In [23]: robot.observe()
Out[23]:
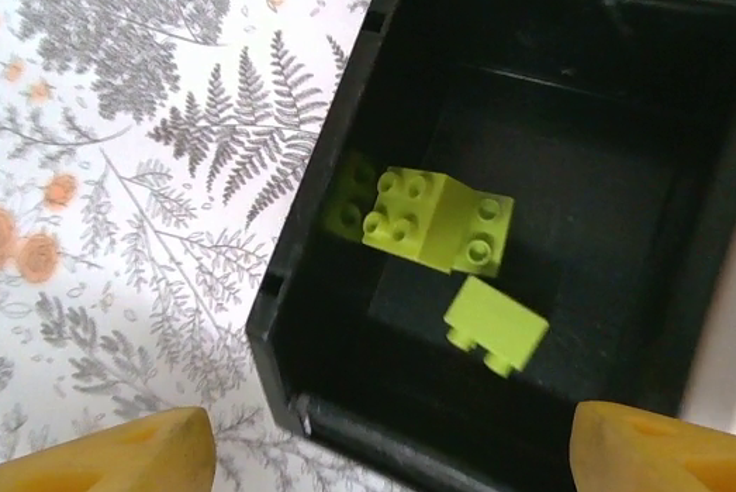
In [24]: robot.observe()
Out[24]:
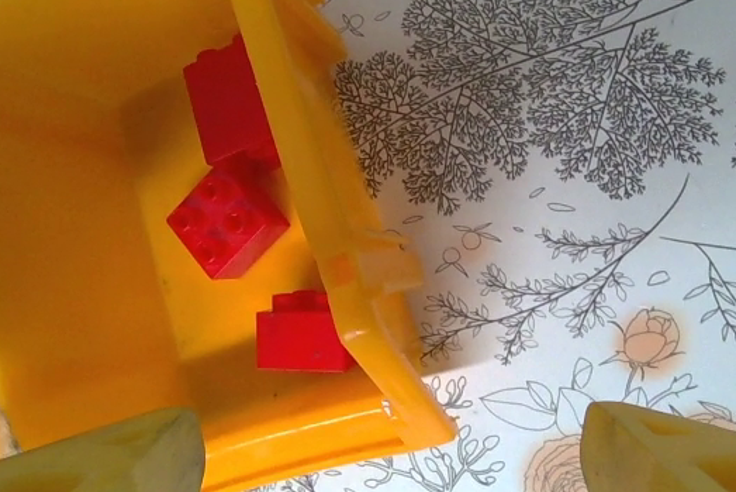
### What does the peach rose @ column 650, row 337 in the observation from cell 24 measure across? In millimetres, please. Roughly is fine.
17 millimeters

